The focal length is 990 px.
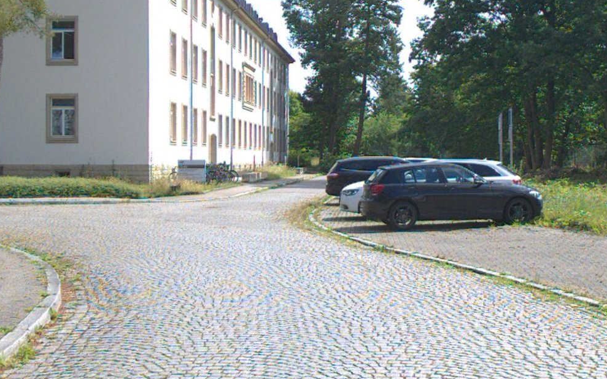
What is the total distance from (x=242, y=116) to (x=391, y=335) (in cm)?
6913

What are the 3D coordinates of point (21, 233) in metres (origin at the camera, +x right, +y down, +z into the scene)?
(-5.95, 0.90, 21.29)

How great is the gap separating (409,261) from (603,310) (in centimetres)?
470

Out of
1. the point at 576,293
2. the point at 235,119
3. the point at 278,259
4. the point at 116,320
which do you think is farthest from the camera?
the point at 235,119

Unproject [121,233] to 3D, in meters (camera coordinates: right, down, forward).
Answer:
(-3.71, 0.86, 20.49)

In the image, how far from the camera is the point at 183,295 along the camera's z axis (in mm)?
11430

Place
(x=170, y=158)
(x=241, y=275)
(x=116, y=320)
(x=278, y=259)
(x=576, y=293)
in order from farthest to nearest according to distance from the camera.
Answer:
(x=170, y=158) → (x=278, y=259) → (x=241, y=275) → (x=576, y=293) → (x=116, y=320)

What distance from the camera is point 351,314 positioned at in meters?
9.69

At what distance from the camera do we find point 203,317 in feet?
32.1

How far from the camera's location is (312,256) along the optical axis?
617 inches

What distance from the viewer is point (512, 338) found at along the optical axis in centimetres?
852

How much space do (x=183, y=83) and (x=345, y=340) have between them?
47.8 m

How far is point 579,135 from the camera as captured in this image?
76.8m

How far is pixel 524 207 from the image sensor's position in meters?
22.6

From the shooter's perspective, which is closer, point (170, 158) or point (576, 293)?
point (576, 293)

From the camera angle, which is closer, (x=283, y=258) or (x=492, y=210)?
(x=283, y=258)

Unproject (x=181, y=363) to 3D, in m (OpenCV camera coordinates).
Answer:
(-0.92, 1.26, 7.58)

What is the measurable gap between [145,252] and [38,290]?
5323 millimetres

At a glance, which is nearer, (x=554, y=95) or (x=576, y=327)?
(x=576, y=327)

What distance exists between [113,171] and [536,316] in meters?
39.4

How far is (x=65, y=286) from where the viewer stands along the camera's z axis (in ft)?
42.4

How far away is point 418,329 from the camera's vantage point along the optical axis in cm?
893

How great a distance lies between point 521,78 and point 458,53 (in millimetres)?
4638
